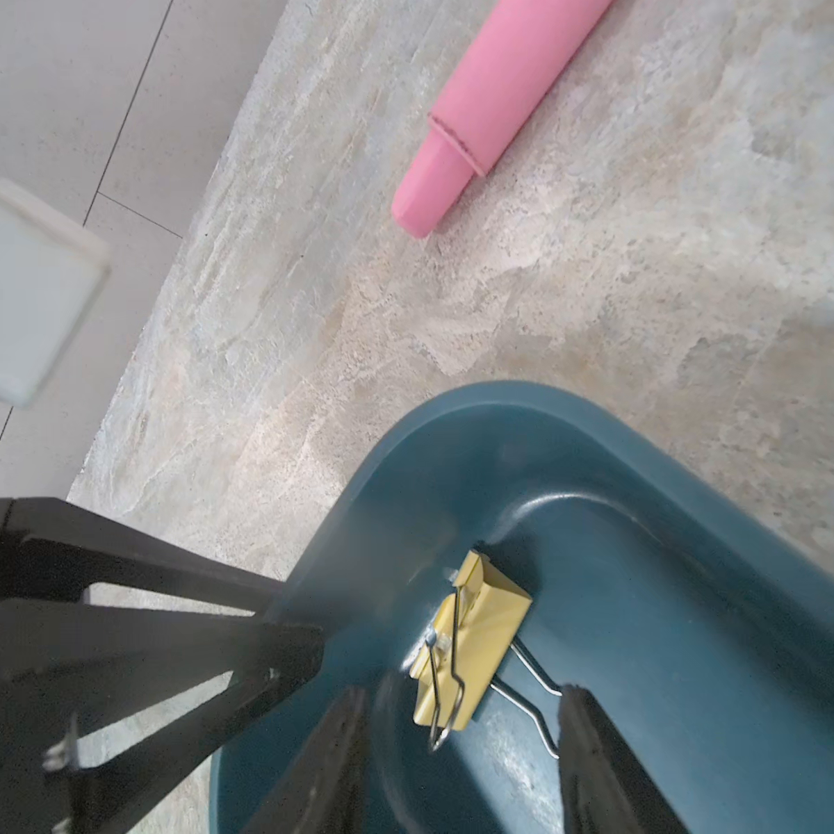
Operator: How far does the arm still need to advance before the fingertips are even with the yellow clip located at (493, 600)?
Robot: Approx. 5.0 cm.
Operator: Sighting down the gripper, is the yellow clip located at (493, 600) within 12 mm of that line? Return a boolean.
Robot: false
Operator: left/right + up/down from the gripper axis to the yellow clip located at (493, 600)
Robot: Right 0.9 cm / down 2.1 cm.
